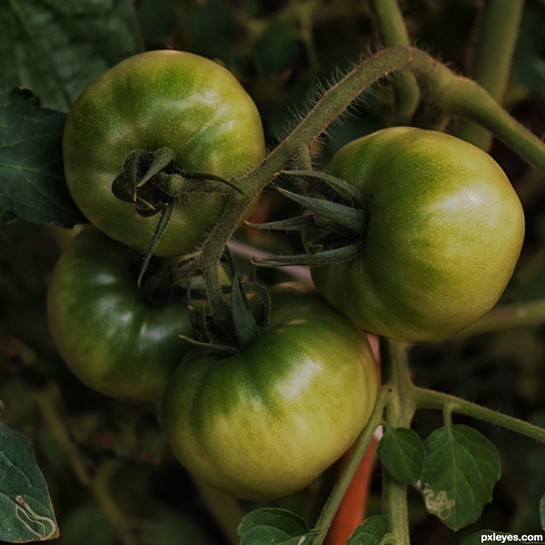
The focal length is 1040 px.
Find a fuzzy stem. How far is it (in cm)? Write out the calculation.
Pixel: (281, 159)
Opposite edges: (204, 278), (393, 47)
Span in pixels = sqrt((393 - 204)**2 + (278 - 47)**2) = 298 px
Actual span ~ 9.3 cm
Depth = focal length * actual span / span in pixels = 1040 * 9.3 / 298 = 32.5 cm
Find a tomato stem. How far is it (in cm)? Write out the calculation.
Pixel: (352, 465)
Opposite edges: (314, 544), (388, 385)
Span in pixels = sqrt((388 - 314)**2 + (544 - 385)**2) = 175 px
Actual span ~ 5.7 cm
Depth = focal length * actual span / span in pixels = 1040 * 5.7 / 175 = 33.9 cm
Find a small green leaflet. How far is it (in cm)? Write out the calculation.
Pixel: (459, 475)
Opposite edges: (454, 529), (462, 425)
Span in pixels = sqrt((462 - 454)**2 + (529 - 425)**2) = 104 px
Actual span ~ 3.5 cm
Depth = focal length * actual span / span in pixels = 1040 * 3.5 / 104 = 35.0 cm
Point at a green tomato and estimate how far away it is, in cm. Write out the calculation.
Pixel: (273, 400)
Opposite edges: (187, 468), (362, 331)
Span in pixels = sqrt((362 - 187)**2 + (468 - 331)**2) = 222 px
Actual span ~ 7.0 cm
Depth = focal length * actual span / span in pixels = 1040 * 7.0 / 222 = 32.8 cm
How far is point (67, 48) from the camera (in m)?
0.401
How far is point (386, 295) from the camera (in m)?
0.318
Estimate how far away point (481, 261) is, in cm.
30.6
